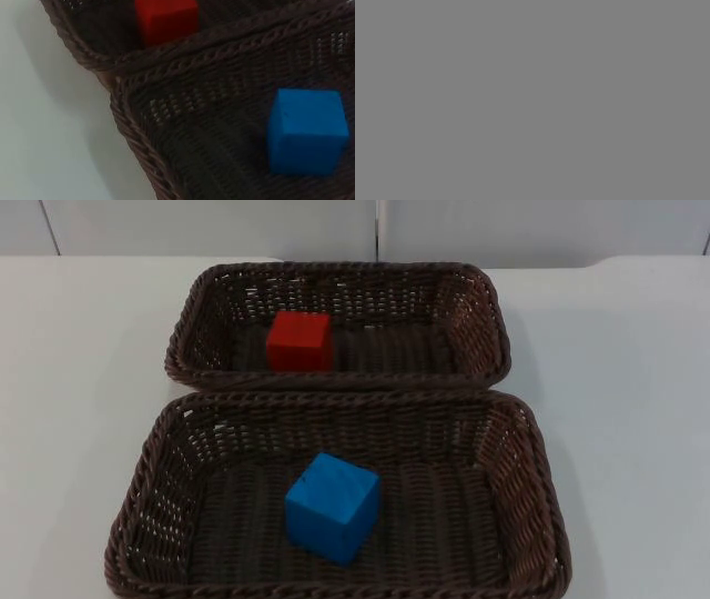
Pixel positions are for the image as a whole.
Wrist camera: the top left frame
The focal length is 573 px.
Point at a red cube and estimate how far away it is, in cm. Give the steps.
Location: (166, 9)
Endpoints: (135, 18), (197, 4)
Size in the image = sqrt((197 - 135)^2 + (18 - 4)^2) = 64 px
True size ≈ 6.0 cm
Depth = focal length * true size / size in the image = 573 * 6.0 / 64 = 53.7 cm
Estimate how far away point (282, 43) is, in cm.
52.0
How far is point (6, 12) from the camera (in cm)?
65.9
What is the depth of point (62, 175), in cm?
50.4
